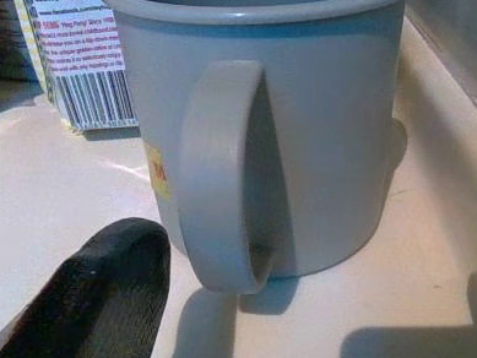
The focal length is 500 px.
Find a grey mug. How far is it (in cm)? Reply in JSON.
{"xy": [271, 96], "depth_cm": 10.9}
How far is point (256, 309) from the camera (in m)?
0.136
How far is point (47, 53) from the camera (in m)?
0.196
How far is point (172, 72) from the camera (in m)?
0.113
